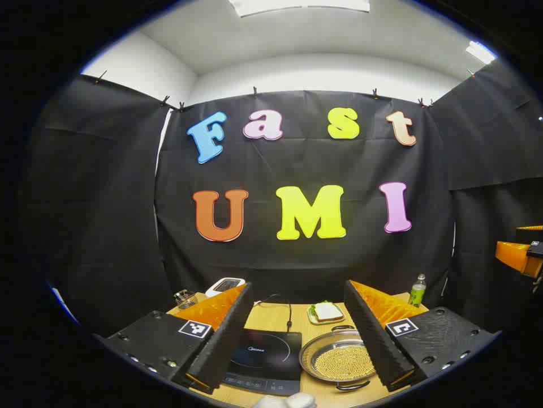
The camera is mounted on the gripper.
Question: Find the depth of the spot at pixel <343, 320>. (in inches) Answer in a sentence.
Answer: Relative to the camera, the spot at pixel <343, 320> sits at a depth of 20.2 in.

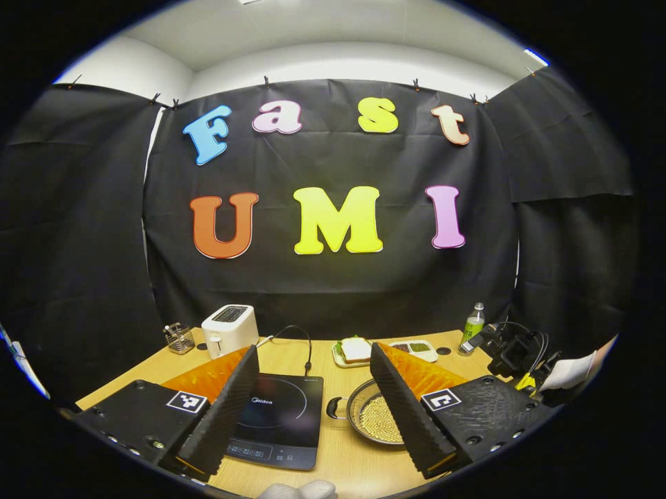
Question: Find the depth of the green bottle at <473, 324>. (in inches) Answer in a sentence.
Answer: Relative to the camera, the green bottle at <473, 324> sits at a depth of 20.1 in.

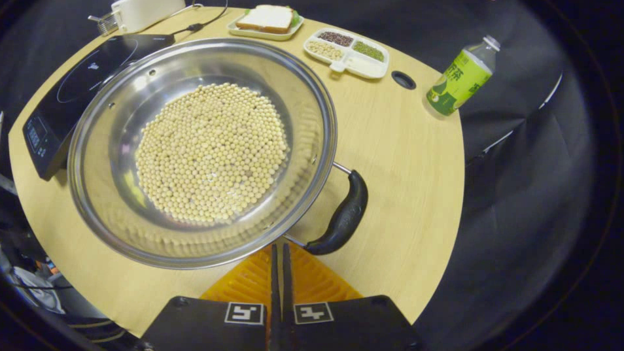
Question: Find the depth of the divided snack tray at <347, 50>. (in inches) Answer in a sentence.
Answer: Relative to the camera, the divided snack tray at <347, 50> sits at a depth of 13.4 in.

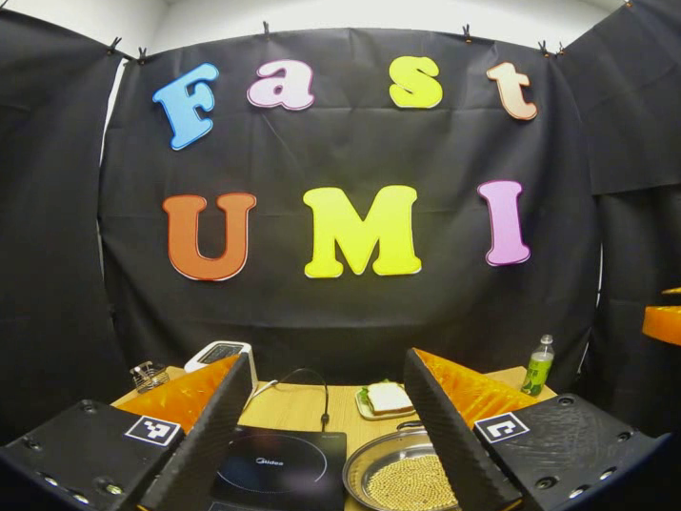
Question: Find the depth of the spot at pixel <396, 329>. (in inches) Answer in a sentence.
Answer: Relative to the camera, the spot at pixel <396, 329> sits at a depth of 33.2 in.

